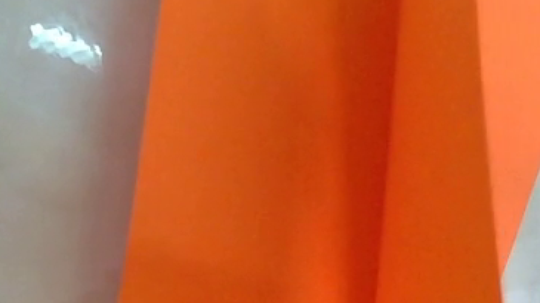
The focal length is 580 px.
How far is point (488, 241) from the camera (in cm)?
9.5
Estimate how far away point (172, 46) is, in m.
0.081
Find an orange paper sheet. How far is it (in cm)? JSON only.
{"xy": [253, 274], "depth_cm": 9.8}
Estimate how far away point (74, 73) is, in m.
0.077
